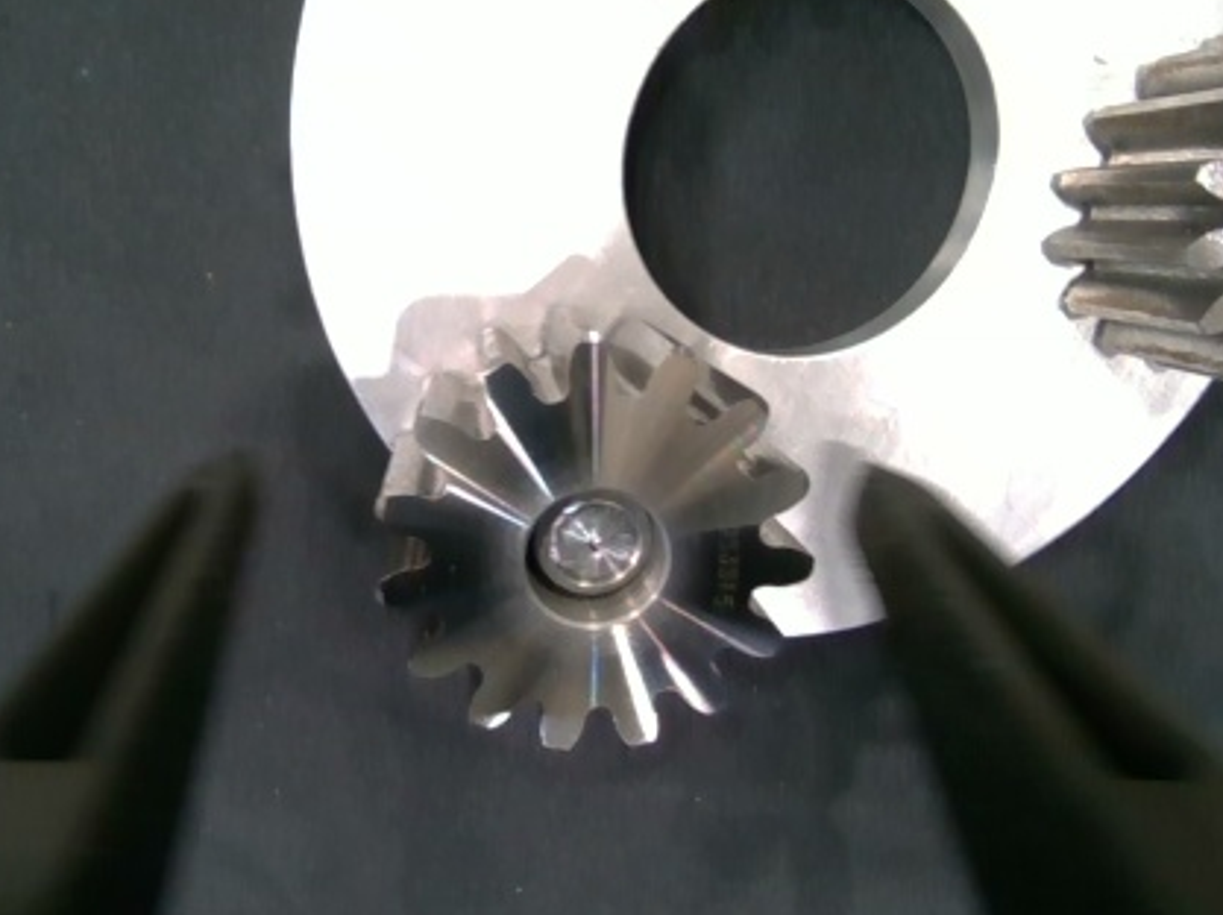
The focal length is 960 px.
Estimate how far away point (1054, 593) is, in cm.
16.1
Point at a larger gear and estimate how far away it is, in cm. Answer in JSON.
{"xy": [585, 564], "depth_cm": 11.2}
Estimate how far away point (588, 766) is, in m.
0.170
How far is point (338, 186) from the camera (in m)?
0.130
